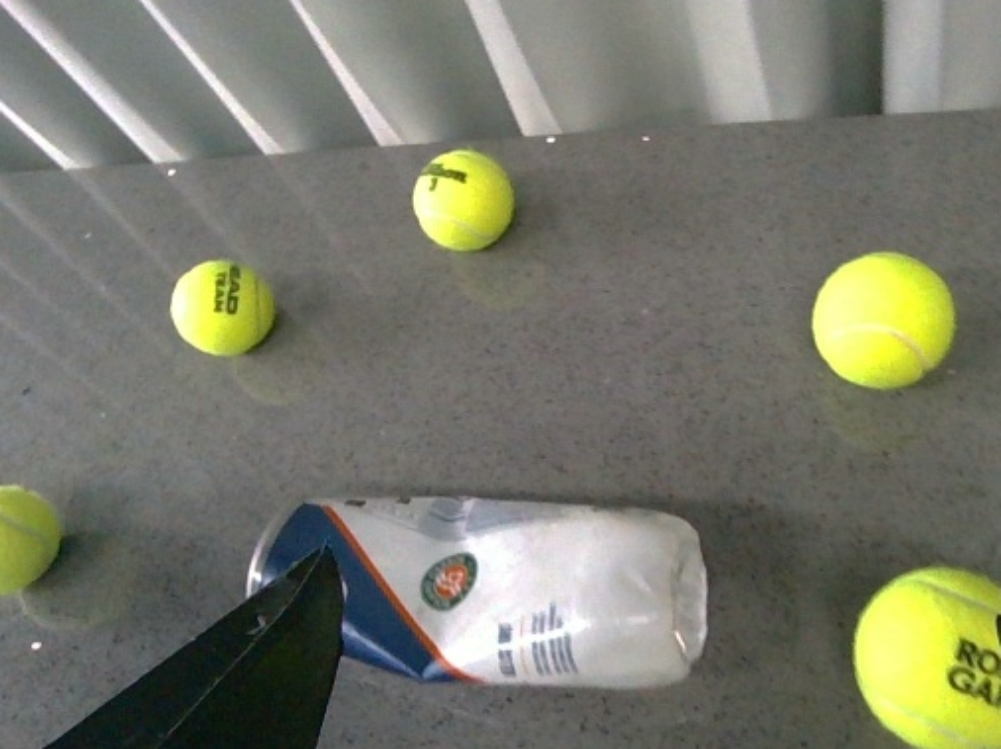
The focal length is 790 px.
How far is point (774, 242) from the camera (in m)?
0.495
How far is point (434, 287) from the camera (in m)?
0.566
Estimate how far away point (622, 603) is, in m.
0.324
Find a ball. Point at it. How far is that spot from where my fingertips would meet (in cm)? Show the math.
Where the fingertips would meet: at (658, 575), depth ~ 10.0 cm
Ball: at (883, 321), depth ~ 37.1 cm
Forward = object depth - fingertip depth = 37.1 - 10.0 = 27.1 cm
Right of the fingertips ~ 12.7 cm
Down from the fingertips ~ -5.9 cm
Total distance = sqrt(forward**2 + right**2 + down**2) = sqrt(27.1**2 + 12.7**2 + (-5.9)**2) = 30.5 cm
